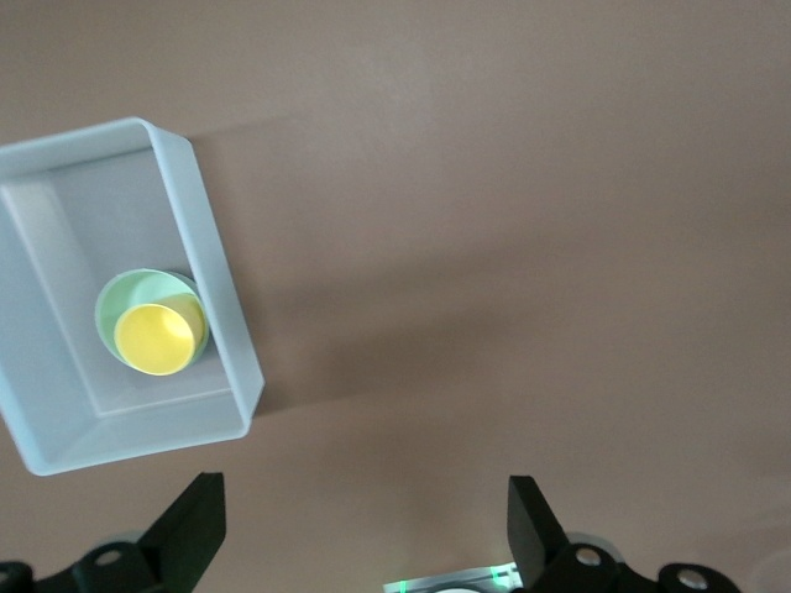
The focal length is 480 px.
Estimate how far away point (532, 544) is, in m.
0.120
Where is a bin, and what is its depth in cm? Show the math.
Pixel: (203, 235)
Edge pixels: (80, 130), (143, 455)
Size in pixels = √((143 - 80)² + (455 - 130)²) = 331 px
Physical size ≈ 32.4 cm
Distance from the camera = focal length · physical size / size in pixels = 480 · 32.4 / 331 = 47.0 cm
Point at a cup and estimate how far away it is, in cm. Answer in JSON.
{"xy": [158, 337], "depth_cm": 49.9}
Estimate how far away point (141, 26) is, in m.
0.485
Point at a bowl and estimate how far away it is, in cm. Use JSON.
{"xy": [122, 294], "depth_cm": 54.7}
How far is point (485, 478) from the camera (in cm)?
63.3
